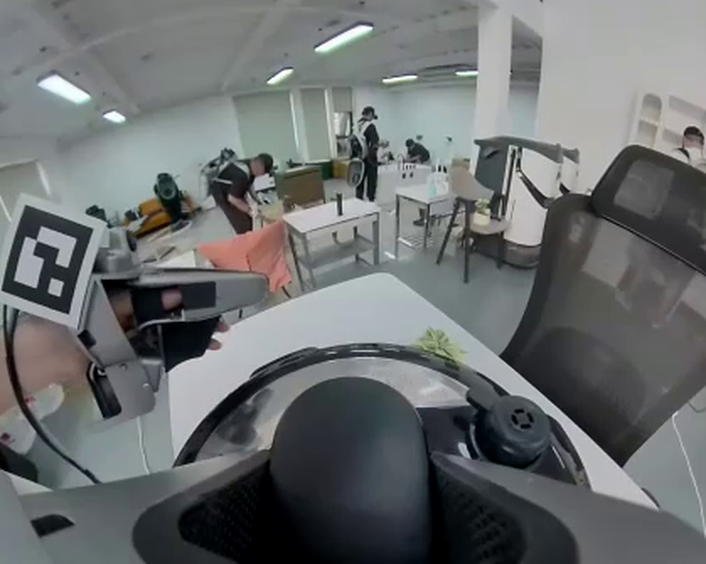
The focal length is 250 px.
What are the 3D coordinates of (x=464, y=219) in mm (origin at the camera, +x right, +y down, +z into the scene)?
(835, -490, 1855)

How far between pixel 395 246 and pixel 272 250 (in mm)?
1237

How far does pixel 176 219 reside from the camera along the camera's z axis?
3815 mm

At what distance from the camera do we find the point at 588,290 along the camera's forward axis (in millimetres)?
444

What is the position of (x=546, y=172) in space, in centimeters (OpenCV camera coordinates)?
(149.7, -91.5, 169.0)

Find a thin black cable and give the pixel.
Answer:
(17, 374)

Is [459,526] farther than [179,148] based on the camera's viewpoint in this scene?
No

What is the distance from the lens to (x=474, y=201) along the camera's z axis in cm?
178.7

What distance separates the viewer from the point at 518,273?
2.031 meters

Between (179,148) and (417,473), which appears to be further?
(179,148)

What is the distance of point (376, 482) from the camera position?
0.073 metres

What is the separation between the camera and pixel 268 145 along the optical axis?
480.9 cm

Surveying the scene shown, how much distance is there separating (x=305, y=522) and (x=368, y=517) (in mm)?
24

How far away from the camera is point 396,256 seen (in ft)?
7.913

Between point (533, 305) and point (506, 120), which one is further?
point (506, 120)

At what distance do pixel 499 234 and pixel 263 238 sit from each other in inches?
75.66

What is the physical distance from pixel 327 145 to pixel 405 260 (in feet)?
13.800

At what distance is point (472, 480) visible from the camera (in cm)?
6.4
